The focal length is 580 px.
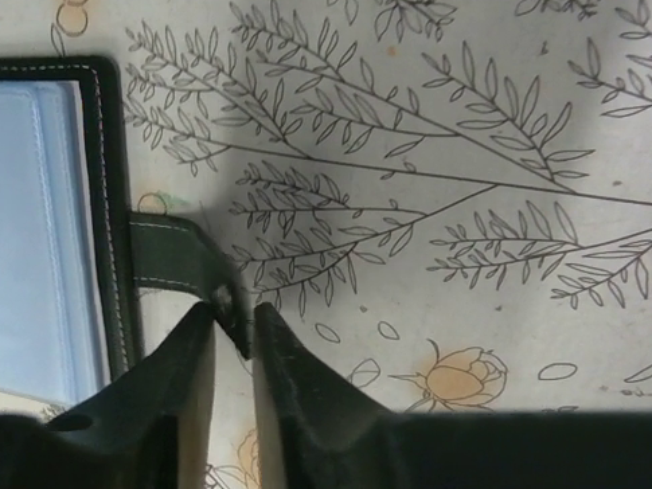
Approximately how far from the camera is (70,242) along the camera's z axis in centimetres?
15.3

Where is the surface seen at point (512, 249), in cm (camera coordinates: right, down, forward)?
(4.1, 0.1, 13.9)

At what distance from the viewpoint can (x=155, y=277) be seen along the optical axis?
157mm

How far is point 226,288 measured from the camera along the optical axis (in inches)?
6.08

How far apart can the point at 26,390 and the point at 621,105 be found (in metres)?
0.178

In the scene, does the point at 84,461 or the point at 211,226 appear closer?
the point at 84,461

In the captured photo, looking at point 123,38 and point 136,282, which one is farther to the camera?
point 136,282

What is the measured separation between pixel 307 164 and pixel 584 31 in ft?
0.203

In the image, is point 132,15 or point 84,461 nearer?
point 84,461

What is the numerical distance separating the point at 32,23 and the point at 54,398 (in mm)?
111

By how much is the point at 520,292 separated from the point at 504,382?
0.95 inches

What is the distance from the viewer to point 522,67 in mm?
126

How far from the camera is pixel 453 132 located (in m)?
0.132

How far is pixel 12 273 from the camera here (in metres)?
0.161

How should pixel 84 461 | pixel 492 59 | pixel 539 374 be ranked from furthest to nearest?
pixel 539 374, pixel 492 59, pixel 84 461

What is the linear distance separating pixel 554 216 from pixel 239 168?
2.84 inches

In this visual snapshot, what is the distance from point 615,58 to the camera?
0.403ft

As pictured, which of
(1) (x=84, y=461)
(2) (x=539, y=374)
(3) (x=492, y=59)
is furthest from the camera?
(2) (x=539, y=374)

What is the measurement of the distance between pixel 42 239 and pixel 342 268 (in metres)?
0.085

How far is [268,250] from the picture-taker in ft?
0.490

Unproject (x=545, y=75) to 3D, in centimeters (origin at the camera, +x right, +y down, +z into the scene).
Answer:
(4.4, -3.4, 12.6)

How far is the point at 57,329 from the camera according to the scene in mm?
162

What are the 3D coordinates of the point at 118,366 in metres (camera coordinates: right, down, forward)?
(-0.062, 0.036, 0.166)
